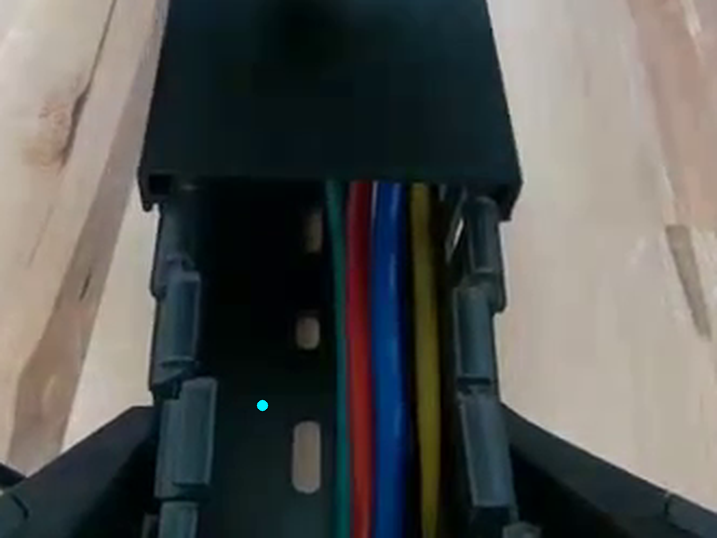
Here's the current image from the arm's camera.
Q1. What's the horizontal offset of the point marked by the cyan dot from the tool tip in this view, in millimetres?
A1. left: 9

